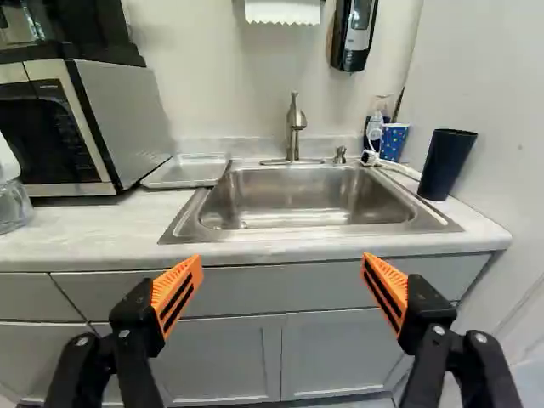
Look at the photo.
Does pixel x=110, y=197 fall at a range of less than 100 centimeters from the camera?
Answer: Yes
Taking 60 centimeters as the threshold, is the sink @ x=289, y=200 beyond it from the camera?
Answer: Yes
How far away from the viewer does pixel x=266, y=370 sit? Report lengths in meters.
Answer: 0.552
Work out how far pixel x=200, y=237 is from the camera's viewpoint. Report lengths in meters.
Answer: 0.419
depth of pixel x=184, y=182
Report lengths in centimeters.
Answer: 61.1
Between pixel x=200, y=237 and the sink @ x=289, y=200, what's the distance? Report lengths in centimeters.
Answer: 47.2
